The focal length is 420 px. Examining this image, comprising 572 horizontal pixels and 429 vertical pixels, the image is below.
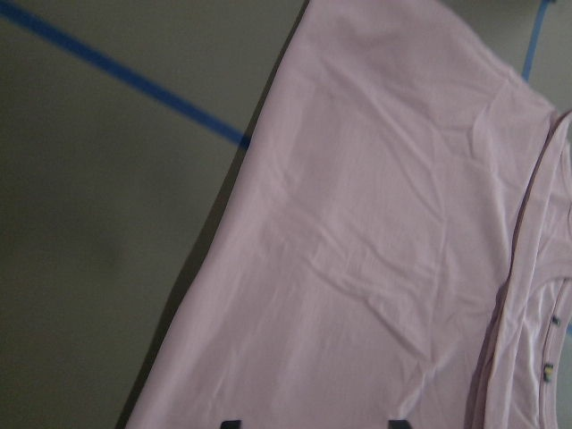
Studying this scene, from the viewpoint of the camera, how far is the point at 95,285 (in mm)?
235

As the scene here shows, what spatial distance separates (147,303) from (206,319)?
3.7cm

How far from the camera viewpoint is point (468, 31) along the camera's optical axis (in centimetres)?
39.3

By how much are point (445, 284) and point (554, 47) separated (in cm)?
30.7

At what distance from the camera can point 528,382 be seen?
0.374 m

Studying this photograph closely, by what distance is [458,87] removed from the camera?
37.8cm

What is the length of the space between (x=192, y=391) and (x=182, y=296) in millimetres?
57

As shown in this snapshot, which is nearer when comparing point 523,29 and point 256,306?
point 256,306

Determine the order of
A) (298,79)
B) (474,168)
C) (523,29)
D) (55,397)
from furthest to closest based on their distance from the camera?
(523,29) > (474,168) > (298,79) > (55,397)

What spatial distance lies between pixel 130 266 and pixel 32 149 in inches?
3.31

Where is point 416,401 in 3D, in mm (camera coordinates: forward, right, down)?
(319, 100, 142)

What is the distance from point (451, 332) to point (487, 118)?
0.201 metres

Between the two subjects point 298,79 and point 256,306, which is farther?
point 298,79

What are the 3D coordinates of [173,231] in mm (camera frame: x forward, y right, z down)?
(257, -70, 9)

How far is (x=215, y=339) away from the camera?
0.260 metres

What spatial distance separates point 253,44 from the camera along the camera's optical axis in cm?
29.5

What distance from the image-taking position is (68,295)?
9.00 inches

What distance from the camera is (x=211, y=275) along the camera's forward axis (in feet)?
0.862

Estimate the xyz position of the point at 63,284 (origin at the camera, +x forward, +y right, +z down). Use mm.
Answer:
(228, -123, 37)

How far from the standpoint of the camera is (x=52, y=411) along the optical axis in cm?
22.0

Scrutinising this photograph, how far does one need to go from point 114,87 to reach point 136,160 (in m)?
0.046

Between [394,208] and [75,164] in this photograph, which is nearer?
[75,164]

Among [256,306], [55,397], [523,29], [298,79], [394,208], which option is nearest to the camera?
[55,397]
